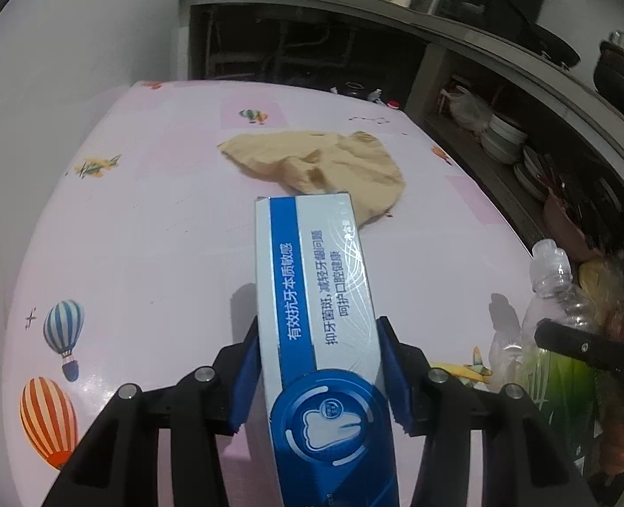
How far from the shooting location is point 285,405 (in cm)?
8.5

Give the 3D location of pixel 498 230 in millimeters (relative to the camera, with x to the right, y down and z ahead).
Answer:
(241, -31, 289)

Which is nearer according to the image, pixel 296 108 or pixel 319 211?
pixel 319 211

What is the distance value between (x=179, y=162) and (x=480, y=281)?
33.1 centimetres

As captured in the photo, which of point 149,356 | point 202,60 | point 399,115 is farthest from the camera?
point 202,60

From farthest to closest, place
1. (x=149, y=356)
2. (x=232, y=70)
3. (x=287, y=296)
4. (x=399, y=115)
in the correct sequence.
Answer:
(x=232, y=70) > (x=399, y=115) > (x=149, y=356) > (x=287, y=296)

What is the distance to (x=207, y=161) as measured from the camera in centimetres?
26.0

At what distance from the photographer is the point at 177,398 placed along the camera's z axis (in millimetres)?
65

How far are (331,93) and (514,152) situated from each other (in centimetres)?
68.0

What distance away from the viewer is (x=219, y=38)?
1.02 m

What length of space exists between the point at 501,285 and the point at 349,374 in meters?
0.23

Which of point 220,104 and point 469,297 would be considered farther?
point 220,104

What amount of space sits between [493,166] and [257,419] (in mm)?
924

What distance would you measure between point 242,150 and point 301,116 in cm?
15.3

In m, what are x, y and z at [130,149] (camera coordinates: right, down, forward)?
(-0.222, -0.128, 0.258)

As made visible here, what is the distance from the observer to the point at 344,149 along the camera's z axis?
0.26 meters

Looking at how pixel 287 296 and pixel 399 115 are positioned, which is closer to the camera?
pixel 287 296

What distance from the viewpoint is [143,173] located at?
234 mm

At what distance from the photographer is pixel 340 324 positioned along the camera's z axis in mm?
101

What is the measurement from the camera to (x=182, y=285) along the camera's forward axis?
17.0 cm

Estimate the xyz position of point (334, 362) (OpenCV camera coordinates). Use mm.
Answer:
(8, 40, 94)

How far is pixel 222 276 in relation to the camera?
0.18 meters

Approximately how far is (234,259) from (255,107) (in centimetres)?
28.8
